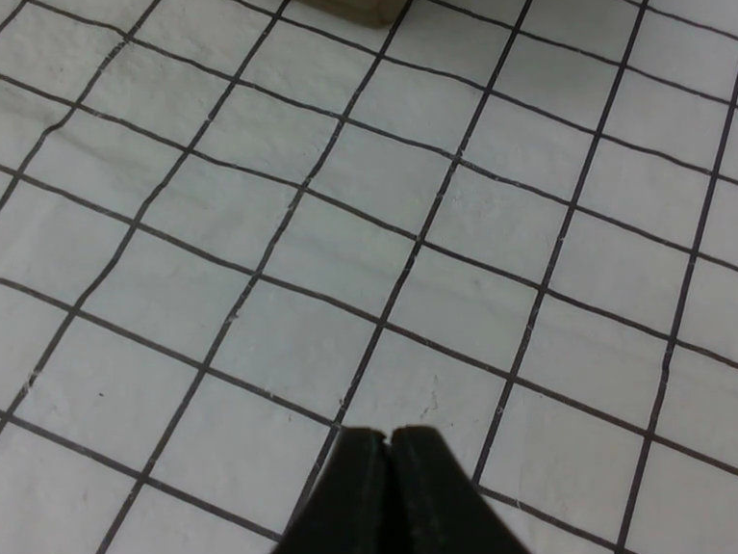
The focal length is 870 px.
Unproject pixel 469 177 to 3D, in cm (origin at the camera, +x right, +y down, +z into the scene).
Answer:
(3.9, -3.9, 33.9)

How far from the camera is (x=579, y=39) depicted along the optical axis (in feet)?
1.254

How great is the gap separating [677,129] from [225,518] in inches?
9.34

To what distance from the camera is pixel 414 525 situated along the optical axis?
90 mm

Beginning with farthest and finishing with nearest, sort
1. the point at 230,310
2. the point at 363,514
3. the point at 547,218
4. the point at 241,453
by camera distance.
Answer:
the point at 547,218
the point at 230,310
the point at 241,453
the point at 363,514

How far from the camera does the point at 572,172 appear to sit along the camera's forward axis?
34.6 centimetres

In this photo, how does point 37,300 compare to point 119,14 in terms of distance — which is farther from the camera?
point 119,14

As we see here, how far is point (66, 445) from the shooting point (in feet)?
0.896

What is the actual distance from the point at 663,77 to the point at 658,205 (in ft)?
0.223

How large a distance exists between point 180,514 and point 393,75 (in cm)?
19.5

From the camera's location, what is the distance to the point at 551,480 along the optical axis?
0.283m

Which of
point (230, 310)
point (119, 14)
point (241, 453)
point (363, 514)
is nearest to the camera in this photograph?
point (363, 514)

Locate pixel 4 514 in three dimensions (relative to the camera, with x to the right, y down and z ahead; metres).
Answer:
(-0.109, 0.071, 0.261)

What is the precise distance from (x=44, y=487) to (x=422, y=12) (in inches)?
9.68

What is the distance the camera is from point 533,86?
0.367 metres

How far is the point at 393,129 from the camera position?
1.141ft

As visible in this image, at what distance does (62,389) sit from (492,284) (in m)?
0.152

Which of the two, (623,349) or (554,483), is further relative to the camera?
(623,349)

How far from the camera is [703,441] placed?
0.295 meters

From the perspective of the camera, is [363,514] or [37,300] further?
[37,300]

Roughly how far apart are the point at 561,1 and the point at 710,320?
162 millimetres

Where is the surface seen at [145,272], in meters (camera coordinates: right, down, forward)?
(-0.078, -0.002, 0.305)

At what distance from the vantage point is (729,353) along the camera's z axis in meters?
0.313
